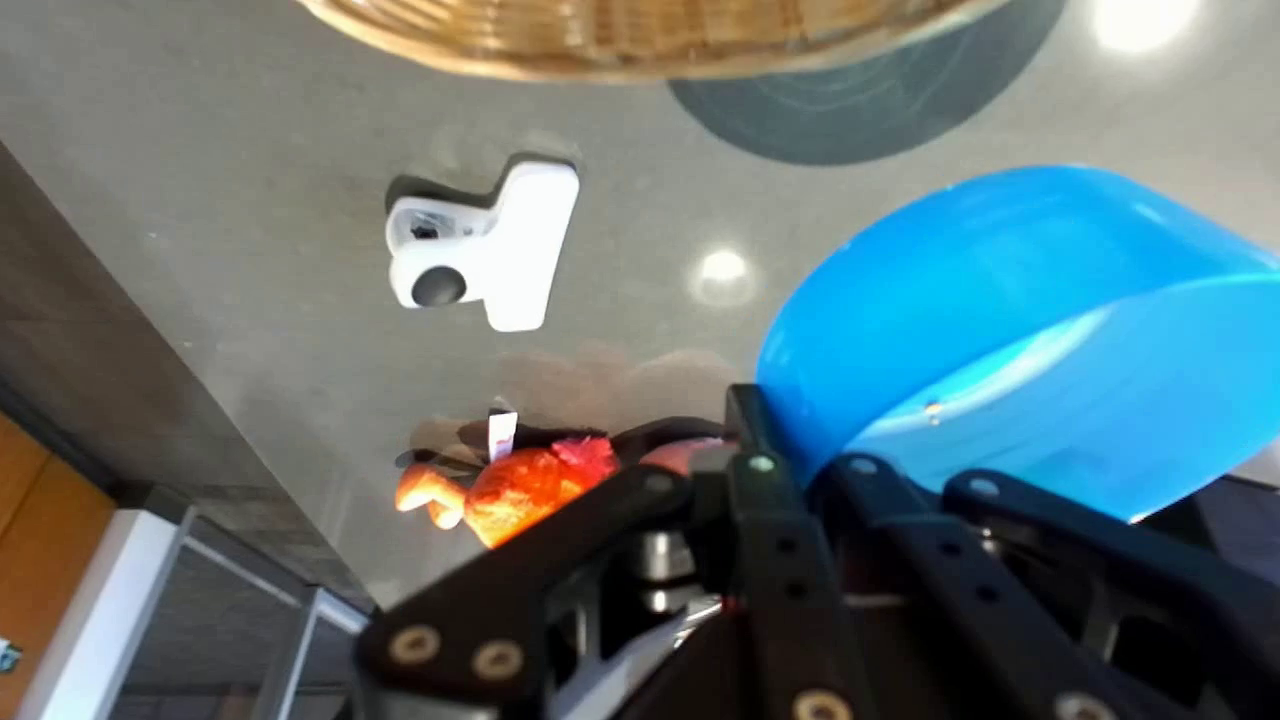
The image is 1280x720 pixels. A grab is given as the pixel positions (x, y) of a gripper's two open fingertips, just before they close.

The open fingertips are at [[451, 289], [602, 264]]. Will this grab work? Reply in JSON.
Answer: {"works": true}

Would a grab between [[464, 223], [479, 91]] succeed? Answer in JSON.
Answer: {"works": false, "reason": "finger_hits_object"}

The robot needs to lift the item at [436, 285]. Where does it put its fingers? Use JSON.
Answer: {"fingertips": [[459, 192], [483, 331]]}

